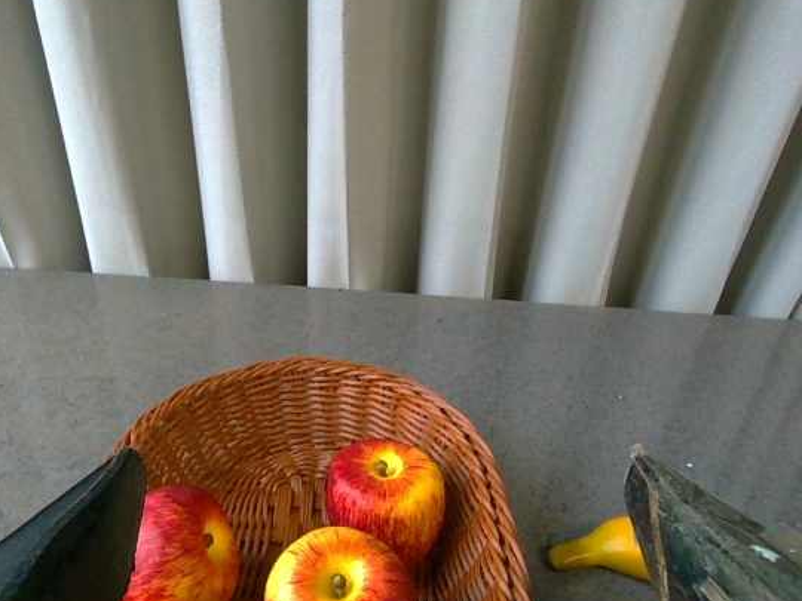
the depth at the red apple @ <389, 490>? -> 322 millimeters
